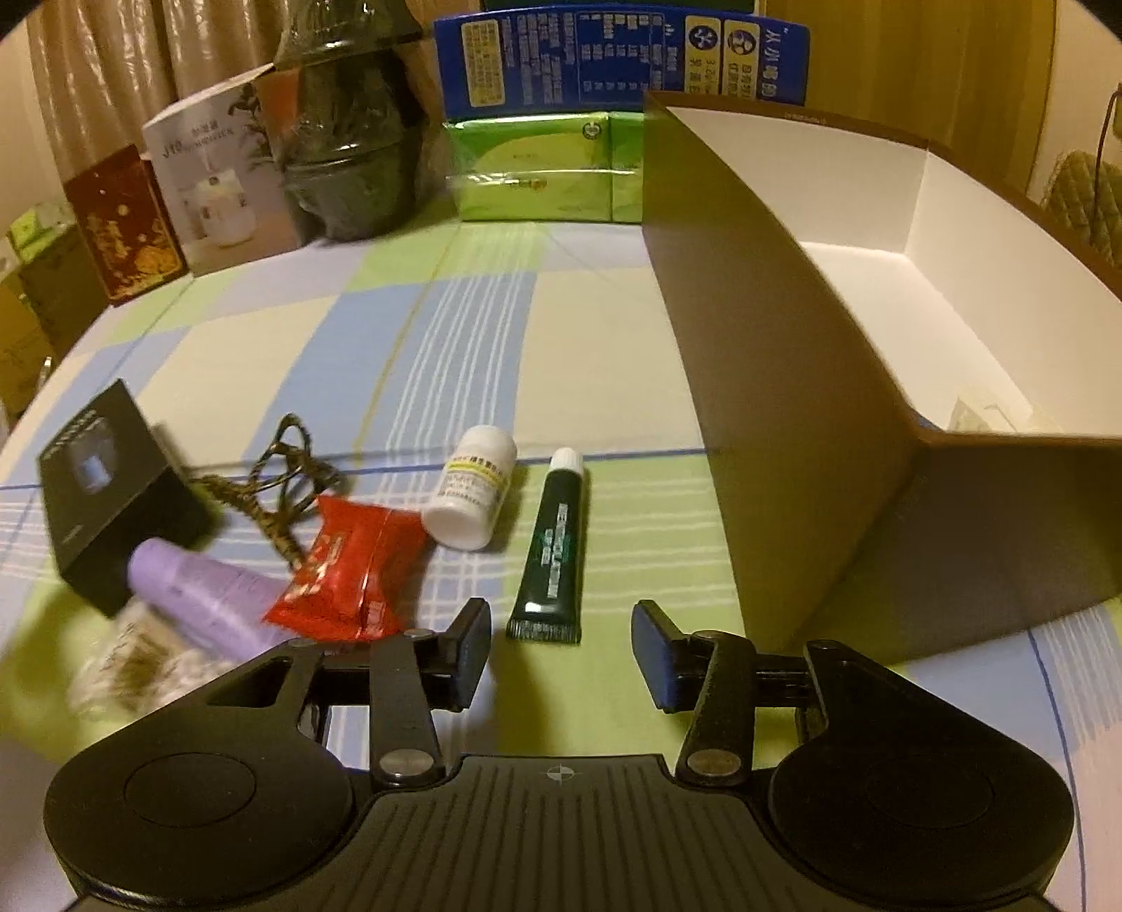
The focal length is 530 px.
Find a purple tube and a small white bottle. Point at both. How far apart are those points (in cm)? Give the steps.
Purple tube: at (216, 602), depth ≈ 16.3 cm
Small white bottle: at (461, 514), depth ≈ 18.6 cm
Offset in the image plane ≈ 9.9 cm
Depth offset = 18.6 - 16.3 = 2.3 cm
Straight-line distance = sqrt(offset in the image plane^2 + depth offset^2) = sqrt(9.9^2 + 2.3^2) = 10.2 cm
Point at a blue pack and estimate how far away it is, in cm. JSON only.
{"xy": [543, 58], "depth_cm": 29.0}
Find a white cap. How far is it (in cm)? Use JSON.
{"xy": [566, 457], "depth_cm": 21.1}
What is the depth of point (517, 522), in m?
0.205
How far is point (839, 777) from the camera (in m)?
0.049
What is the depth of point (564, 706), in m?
0.154
